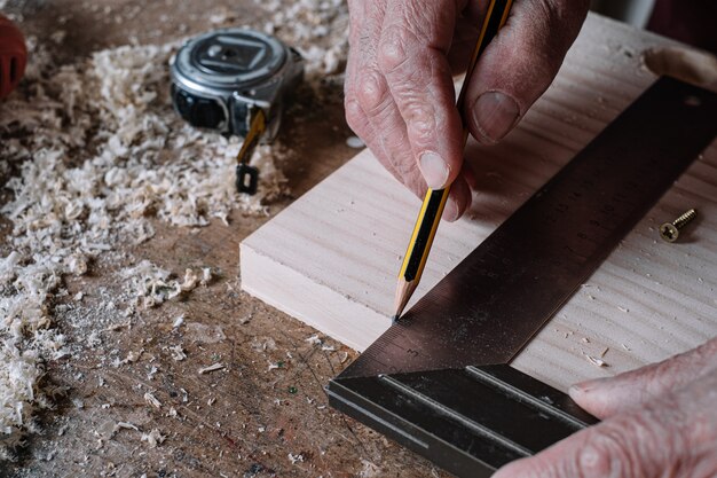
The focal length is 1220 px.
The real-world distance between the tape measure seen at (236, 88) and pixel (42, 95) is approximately 126 mm.
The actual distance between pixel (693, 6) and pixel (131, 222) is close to 431 mm.
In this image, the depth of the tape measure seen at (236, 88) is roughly 652 mm.
